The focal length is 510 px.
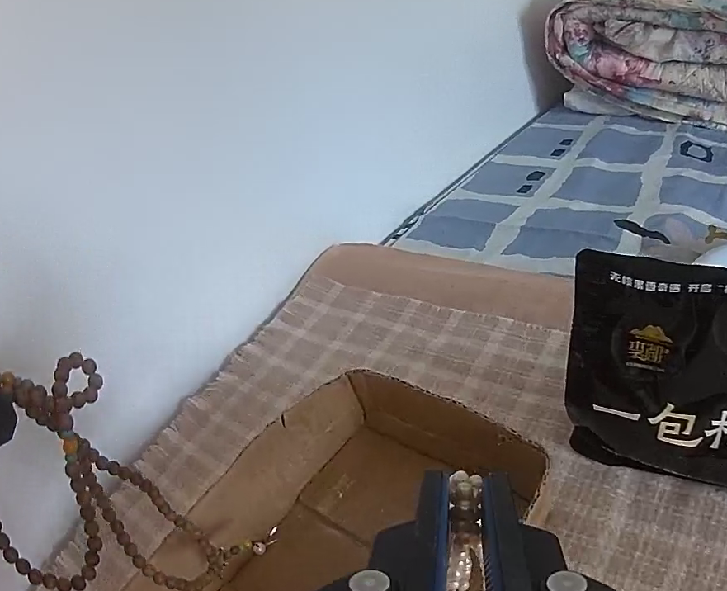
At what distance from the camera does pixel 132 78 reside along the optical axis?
1.253 feet

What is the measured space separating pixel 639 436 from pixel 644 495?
0.046 metres

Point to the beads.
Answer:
(88, 480)

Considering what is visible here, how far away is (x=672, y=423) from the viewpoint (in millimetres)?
251

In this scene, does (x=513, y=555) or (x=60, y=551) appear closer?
(x=513, y=555)

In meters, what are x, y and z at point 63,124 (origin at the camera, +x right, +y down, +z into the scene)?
(-0.248, -0.143, 0.345)

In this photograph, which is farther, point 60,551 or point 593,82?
point 593,82

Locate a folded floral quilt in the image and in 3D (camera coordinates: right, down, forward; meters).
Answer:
[724, 51], at (0.625, -0.478, 0.679)

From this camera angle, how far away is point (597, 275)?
0.835 feet

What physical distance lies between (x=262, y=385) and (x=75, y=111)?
0.301 m

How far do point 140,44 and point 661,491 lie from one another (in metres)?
0.535

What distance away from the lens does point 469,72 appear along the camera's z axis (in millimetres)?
776

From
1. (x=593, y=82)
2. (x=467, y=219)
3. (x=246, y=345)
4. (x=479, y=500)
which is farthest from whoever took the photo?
(x=593, y=82)

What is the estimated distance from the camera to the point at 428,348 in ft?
1.464

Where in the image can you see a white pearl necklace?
(464, 571)

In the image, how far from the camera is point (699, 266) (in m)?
0.218

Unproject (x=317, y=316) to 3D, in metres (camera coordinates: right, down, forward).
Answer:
(-0.048, 0.021, 0.528)

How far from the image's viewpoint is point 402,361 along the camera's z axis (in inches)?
17.44

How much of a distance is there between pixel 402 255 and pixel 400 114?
0.748 ft

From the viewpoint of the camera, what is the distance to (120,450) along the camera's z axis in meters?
0.431
